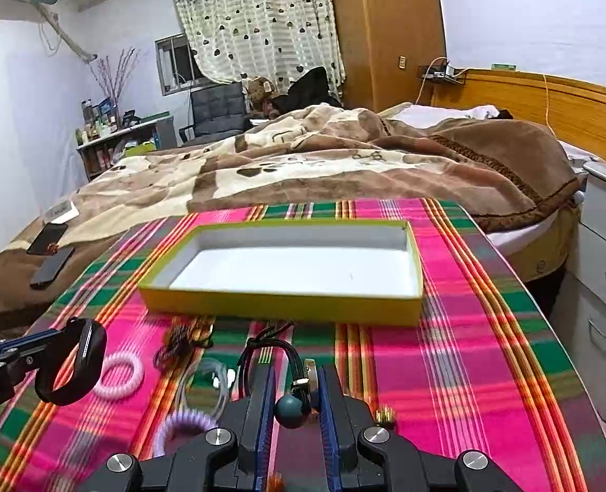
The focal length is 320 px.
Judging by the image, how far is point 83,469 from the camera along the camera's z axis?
151mm

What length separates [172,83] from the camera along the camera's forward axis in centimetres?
243.1

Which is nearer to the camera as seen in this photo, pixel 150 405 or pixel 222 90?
pixel 150 405

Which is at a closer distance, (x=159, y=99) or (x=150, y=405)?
(x=150, y=405)

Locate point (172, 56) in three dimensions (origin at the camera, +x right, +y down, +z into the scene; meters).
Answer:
(-1.102, -1.707, 2.322)

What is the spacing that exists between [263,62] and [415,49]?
1.26m

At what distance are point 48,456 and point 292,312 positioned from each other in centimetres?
25.3

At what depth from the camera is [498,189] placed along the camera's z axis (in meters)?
0.70

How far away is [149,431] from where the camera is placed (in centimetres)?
18.7

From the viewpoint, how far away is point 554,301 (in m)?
0.74

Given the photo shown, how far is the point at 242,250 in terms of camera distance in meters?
0.42

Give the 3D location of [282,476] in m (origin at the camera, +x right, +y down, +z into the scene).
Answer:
(-0.011, 0.136, 0.156)

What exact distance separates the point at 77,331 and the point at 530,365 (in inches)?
13.52

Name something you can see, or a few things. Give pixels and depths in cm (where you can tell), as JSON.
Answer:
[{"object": "dark teal bead", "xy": [293, 410], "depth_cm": 10.8}, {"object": "bed", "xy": [322, 161], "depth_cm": 99.6}, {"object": "dark tassel", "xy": [183, 342], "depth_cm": 25.2}, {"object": "bracelet", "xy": [77, 361]}, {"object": "black cord necklace", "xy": [274, 350]}, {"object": "clear ring", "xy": [211, 382]}]

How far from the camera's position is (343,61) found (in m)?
2.35

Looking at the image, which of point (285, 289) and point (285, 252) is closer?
point (285, 289)

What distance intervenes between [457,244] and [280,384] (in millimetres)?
290

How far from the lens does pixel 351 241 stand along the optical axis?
0.39m
